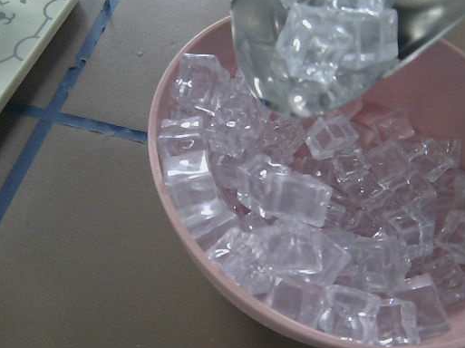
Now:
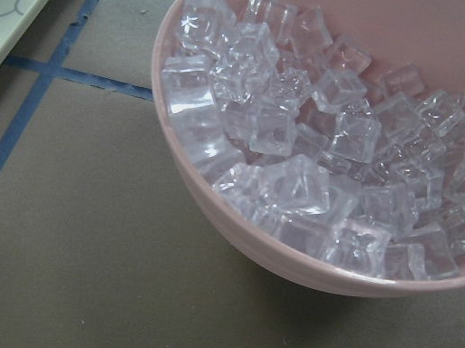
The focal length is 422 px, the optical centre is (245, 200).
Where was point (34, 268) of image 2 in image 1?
[35, 319]
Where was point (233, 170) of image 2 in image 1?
[228, 235]
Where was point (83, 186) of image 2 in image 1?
[83, 233]
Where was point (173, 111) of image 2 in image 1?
[169, 176]
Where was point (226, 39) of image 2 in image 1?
[220, 95]
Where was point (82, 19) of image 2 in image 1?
[80, 63]
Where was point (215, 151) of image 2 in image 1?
[210, 212]
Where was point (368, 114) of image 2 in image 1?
[361, 161]
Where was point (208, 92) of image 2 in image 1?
[202, 157]
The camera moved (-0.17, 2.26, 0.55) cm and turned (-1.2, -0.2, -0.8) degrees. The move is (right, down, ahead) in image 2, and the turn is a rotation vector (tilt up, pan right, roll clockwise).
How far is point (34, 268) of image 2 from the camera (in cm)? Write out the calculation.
Match in image 1: (35, 319)
Lens distortion: small
Corrected for the turn = (35, 319) rotated by (1.2, 0.2, 0.8) degrees = (36, 306)
Disparity in y = 306 - 268 = 38 px
Pixels from centre = 306 - 200 = 106 px
Depth = (focal length * move down - pixels from centre * move ahead) / disparity = (422 * 2.26 - 106 * 0.55) / 38 = (953.72 - 58.3) / 38 = 895.42 / 38 = 23.6 cm
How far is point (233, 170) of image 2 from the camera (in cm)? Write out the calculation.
Match in image 1: (228, 235)
Lens distortion: small
Corrected for the turn = (228, 235) rotated by (1.2, 0.2, 0.8) degrees = (229, 226)
Disparity in y = 226 - 170 = 56 px
Pixels from centre = 226 - 200 = 26 px
Depth = (focal length * move down - pixels from centre * move ahead) / disparity = (422 * 2.26 - 26 * 0.55) / 56 = (953.72 - 14.3) / 56 = 939.42 / 56 = 16.8 cm
